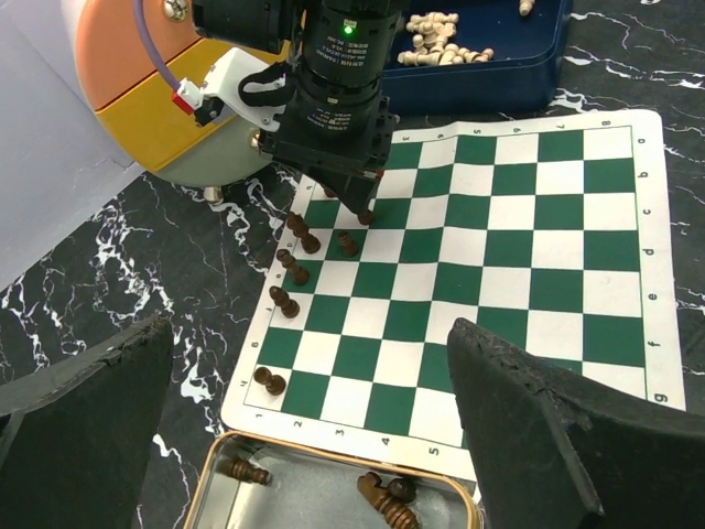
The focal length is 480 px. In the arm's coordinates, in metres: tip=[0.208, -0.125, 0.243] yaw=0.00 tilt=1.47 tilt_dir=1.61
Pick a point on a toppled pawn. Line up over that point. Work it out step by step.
Toppled pawn: at (296, 272)
Going straight down, the gripper lands at: (429, 467)
Offset right in the picture ~ -0.098 m
Offset up in the picture ~ 0.175 m
Picture right, in the arm's axes = (cos(yaw), sin(yaw)) = (cos(0.00), sin(0.00)) = (1.000, 0.000)
Picture up, in the arm's axes = (-sin(yaw), cos(yaw)) = (0.000, 1.000)
Move = offset right * picture right + offset up * picture up = -0.098 * (1.000, 0.000) + 0.175 * (0.000, 1.000) = (-0.098, 0.175) m
Goal = tip + move = (0.208, -0.125) + (-0.098, 0.175) = (0.110, 0.050) m
Distance to move = sqrt((-0.098)**2 + 0.175**2) = 0.201 m
Lined up to begin with (within 0.02 m)? 0.201 >= 0.02, so no
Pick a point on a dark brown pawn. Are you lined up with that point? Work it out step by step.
Dark brown pawn: at (288, 303)
Going straight down, the gripper lands at: (429, 467)
Offset right in the picture ~ -0.104 m
Offset up in the picture ~ 0.142 m
Picture right, in the arm's axes = (cos(yaw), sin(yaw)) = (cos(0.00), sin(0.00)) = (1.000, 0.000)
Picture up, in the arm's axes = (-sin(yaw), cos(yaw)) = (0.000, 1.000)
Move = offset right * picture right + offset up * picture up = -0.104 * (1.000, 0.000) + 0.142 * (0.000, 1.000) = (-0.104, 0.142) m
Goal = tip + move = (0.208, -0.125) + (-0.104, 0.142) = (0.104, 0.017) m
Distance to move = sqrt((-0.104)**2 + 0.142**2) = 0.176 m
Lined up (within 0.02 m)? 0.176 >= 0.02, so no
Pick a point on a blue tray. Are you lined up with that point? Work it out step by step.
Blue tray: at (505, 85)
Going straight down, the gripper lands at: (429, 467)
Offset right in the picture ~ 0.120 m
Offset up in the picture ~ 0.325 m
Picture right, in the arm's axes = (cos(yaw), sin(yaw)) = (cos(0.00), sin(0.00)) = (1.000, 0.000)
Picture up, in the arm's axes = (-sin(yaw), cos(yaw)) = (0.000, 1.000)
Move = offset right * picture right + offset up * picture up = 0.120 * (1.000, 0.000) + 0.325 * (0.000, 1.000) = (0.120, 0.325) m
Goal = tip + move = (0.208, -0.125) + (0.120, 0.325) = (0.328, 0.200) m
Distance to move = sqrt(0.120**2 + 0.325**2) = 0.346 m
Lined up (within 0.02 m)? 0.346 >= 0.02, so no
